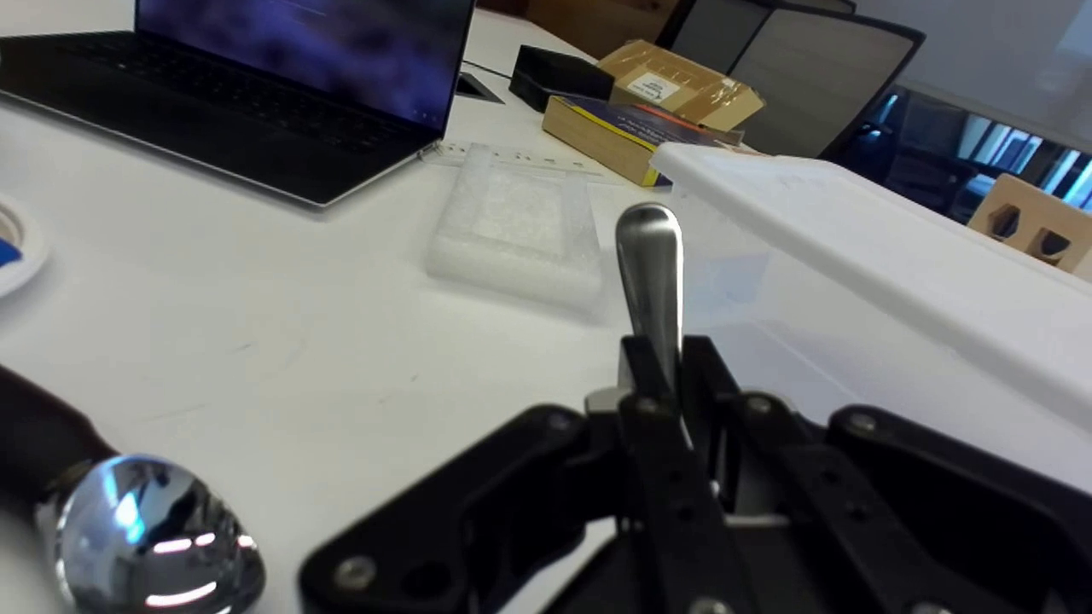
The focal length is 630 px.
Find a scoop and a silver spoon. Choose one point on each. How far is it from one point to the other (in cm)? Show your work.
Scoop: at (154, 538), depth ~ 17.5 cm
Silver spoon: at (651, 259), depth ~ 17.8 cm
Offset in the image plane ~ 16.0 cm
Depth offset = 17.8 - 17.5 = 0.3 cm
Distance = sqrt(offset in the image plane**2 + depth offset**2) = sqrt(16.0**2 + 0.3**2) = 16.0 cm
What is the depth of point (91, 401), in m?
0.25
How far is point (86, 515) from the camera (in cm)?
17.2
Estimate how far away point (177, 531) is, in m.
0.18
